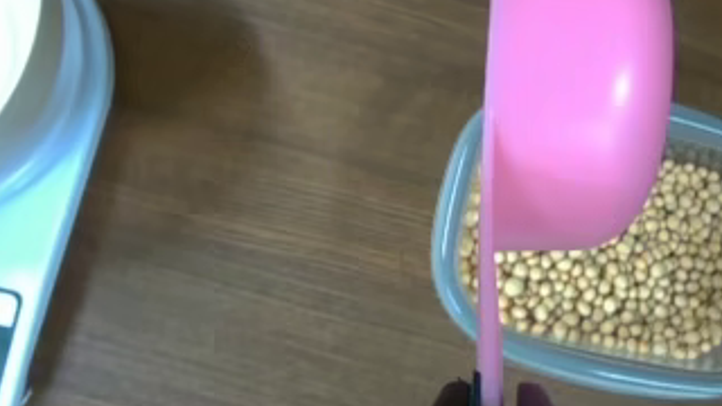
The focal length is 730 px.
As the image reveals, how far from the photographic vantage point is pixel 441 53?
37.5 centimetres

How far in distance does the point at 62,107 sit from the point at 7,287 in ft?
0.267

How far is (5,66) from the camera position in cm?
33.9

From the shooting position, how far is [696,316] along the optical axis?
0.323 m

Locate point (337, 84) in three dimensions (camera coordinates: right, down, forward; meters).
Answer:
(-0.011, -0.060, 0.376)

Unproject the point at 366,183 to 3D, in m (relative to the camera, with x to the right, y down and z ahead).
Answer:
(0.004, -0.010, 0.371)

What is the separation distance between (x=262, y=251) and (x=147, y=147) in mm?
75

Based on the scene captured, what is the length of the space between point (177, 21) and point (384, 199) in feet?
0.448

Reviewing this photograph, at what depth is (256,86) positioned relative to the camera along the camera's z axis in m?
0.377

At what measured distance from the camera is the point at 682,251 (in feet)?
1.065

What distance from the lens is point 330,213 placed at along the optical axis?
0.370 meters

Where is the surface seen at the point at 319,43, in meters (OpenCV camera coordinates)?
(-0.020, -0.081, 0.378)

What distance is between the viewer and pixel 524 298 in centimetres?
30.6

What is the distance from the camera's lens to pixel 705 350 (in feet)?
1.040

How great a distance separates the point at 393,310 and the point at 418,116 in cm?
9.7

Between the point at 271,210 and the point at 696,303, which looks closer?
the point at 696,303

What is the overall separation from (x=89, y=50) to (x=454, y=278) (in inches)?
7.74

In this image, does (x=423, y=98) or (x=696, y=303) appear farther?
(x=423, y=98)

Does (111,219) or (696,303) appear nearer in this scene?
(696,303)

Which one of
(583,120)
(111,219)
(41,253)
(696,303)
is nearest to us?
(583,120)

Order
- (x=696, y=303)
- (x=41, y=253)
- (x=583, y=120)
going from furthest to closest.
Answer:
(x=41, y=253) > (x=696, y=303) > (x=583, y=120)

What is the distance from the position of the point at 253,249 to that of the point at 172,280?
3.9 cm

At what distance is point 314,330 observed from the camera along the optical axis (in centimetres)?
36.5
